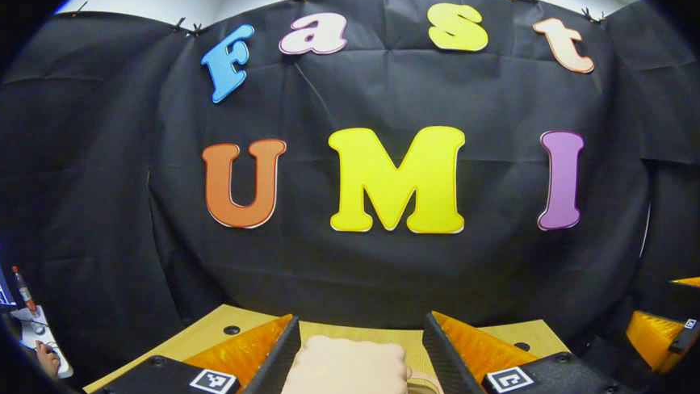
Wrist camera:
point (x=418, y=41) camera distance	60 cm
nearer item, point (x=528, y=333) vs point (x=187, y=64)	Point (x=528, y=333)
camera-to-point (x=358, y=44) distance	63 cm
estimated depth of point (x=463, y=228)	59 cm
